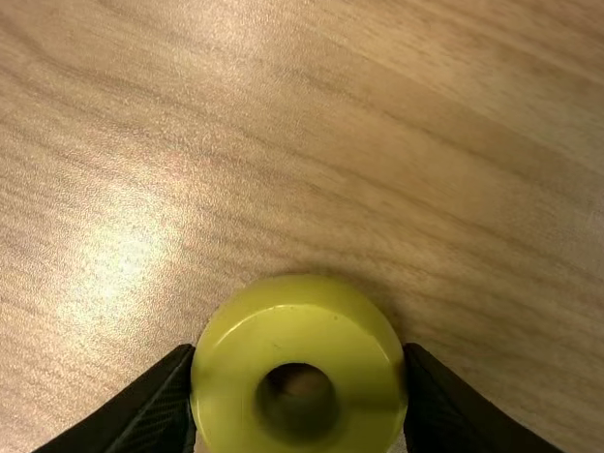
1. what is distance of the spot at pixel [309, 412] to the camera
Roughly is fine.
around 89 millimetres
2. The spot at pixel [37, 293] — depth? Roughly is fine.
around 96 millimetres
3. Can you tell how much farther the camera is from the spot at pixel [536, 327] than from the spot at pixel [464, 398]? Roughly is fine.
around 29 millimetres
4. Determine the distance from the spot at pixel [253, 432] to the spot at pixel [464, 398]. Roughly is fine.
around 43 millimetres
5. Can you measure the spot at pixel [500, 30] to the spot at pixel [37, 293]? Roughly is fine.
around 133 millimetres
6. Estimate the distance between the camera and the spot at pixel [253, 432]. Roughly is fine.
around 79 millimetres
